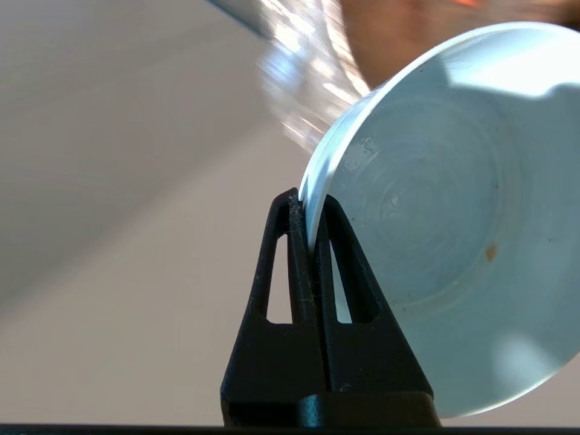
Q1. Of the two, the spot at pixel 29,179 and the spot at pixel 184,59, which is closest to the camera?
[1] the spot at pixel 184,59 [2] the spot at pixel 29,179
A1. 2

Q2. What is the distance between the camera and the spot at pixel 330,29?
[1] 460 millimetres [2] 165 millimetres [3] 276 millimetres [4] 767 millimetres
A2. 3

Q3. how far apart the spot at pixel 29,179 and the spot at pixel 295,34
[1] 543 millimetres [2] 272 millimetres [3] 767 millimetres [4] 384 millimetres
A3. 2

